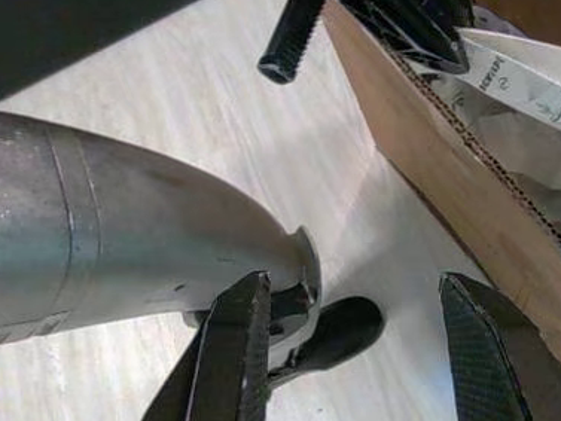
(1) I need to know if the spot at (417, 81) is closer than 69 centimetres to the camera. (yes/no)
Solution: yes
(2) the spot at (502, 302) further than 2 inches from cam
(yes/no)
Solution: yes
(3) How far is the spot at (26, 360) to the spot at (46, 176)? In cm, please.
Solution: Roughly 60.2 centimetres.
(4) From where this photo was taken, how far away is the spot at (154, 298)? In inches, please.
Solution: The spot at (154, 298) sits about 10.9 inches away.
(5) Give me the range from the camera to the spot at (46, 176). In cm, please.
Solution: It's about 22.1 centimetres away.
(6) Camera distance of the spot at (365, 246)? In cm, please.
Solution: I'd say 69.6 centimetres.
